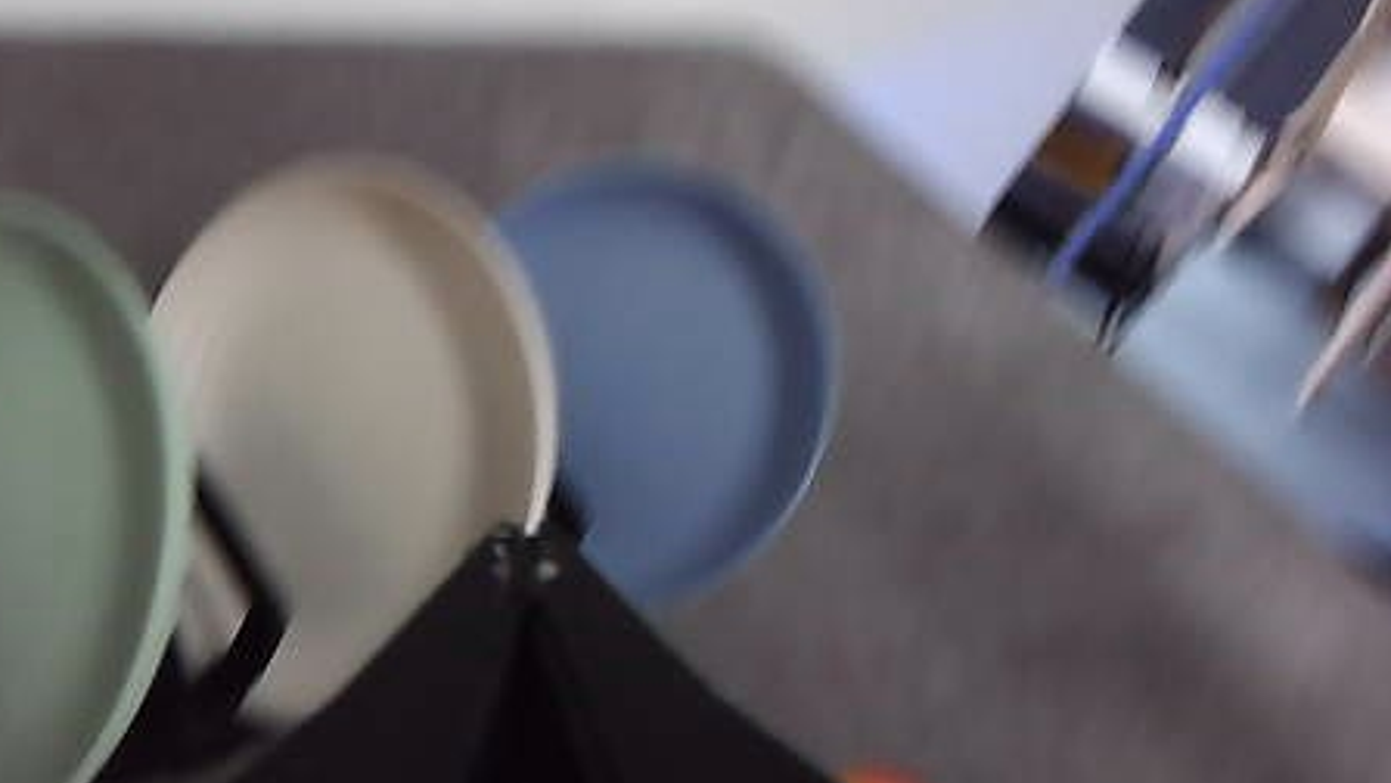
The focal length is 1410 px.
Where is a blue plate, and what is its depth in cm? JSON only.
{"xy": [681, 299], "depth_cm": 61.6}
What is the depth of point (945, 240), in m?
1.03
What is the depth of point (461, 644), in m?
0.10
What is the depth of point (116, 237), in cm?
69.8
